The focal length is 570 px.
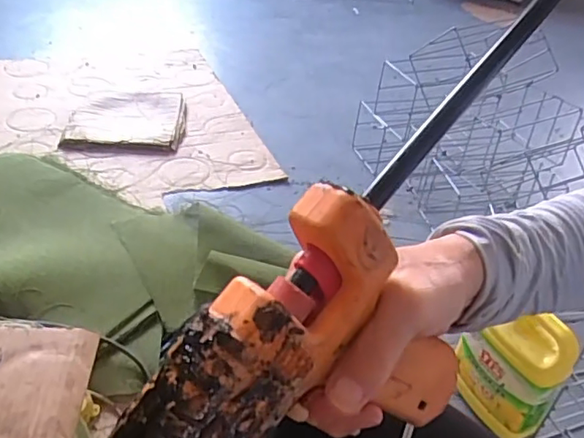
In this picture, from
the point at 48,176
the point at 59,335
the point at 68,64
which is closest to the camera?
the point at 59,335

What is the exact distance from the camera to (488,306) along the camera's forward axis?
0.318 meters

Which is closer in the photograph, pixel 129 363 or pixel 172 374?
pixel 172 374

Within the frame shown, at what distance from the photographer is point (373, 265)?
0.236 metres

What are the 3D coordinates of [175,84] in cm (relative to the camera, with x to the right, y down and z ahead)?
(-33.9, -39.0, 160.5)

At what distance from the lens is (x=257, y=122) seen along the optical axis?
4.950ft

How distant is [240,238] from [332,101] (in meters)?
0.690

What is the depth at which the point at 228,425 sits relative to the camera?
21.1 cm

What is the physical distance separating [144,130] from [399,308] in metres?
1.241

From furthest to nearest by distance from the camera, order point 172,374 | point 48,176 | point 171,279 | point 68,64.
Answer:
point 68,64 > point 48,176 > point 171,279 > point 172,374

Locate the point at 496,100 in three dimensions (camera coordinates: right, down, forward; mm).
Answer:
(443, -258, 1229)

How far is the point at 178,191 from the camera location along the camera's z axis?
4.087 feet

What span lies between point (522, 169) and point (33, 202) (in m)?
1.015

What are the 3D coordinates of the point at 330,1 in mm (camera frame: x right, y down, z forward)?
(166, -933, 2377)

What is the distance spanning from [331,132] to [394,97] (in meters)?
0.213

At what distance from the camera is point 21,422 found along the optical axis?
44.6 centimetres

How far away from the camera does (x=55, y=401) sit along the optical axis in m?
0.462

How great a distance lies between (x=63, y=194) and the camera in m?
1.131

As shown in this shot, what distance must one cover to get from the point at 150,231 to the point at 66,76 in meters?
0.797

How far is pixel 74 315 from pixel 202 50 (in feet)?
3.892

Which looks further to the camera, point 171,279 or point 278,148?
point 278,148

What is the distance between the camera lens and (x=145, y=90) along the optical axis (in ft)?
5.119

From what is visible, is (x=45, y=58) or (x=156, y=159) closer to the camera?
(x=156, y=159)
